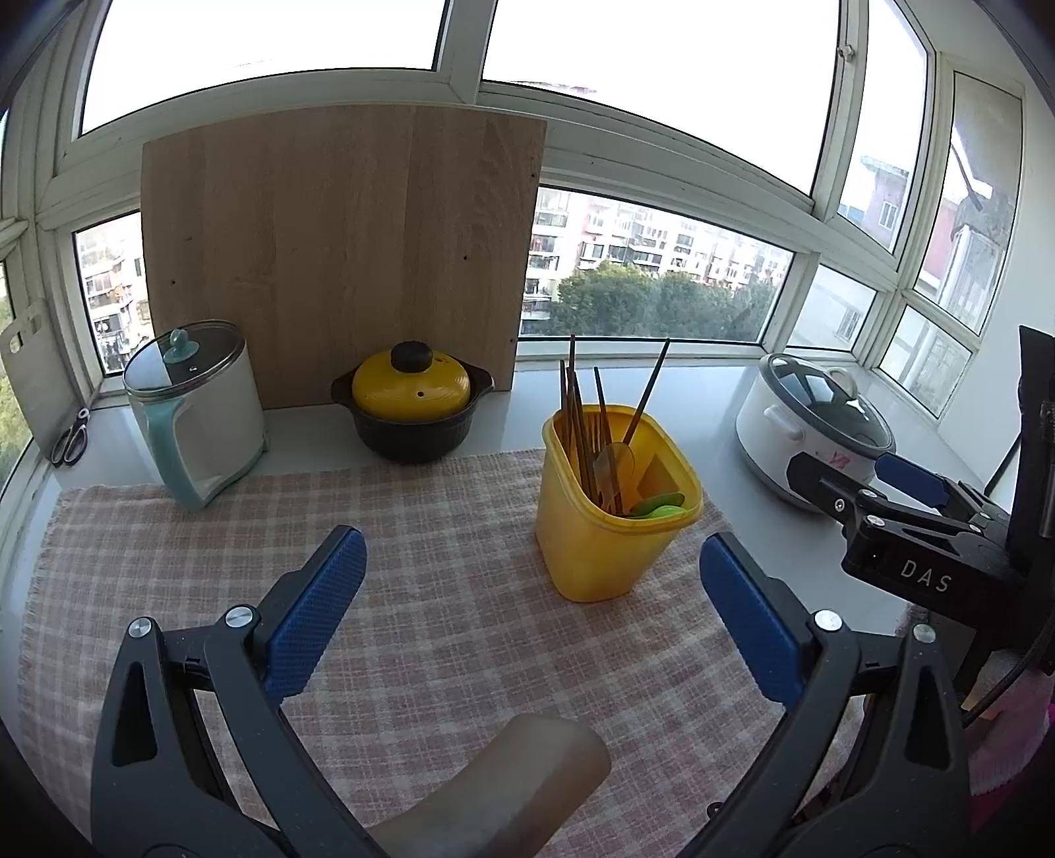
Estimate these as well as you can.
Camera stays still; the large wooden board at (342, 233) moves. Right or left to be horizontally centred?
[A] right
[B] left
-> [A] right
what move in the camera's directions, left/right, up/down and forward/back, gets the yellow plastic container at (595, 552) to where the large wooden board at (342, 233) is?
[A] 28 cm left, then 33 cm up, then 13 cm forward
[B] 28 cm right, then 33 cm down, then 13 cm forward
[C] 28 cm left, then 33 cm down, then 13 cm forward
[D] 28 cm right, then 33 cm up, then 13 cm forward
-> [A] 28 cm left, then 33 cm up, then 13 cm forward
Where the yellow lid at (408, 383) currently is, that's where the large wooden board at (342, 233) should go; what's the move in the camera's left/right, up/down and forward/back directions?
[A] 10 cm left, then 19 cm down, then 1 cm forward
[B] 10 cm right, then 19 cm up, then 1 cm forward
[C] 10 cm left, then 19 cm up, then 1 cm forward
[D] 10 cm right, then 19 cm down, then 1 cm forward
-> [D] 10 cm right, then 19 cm down, then 1 cm forward
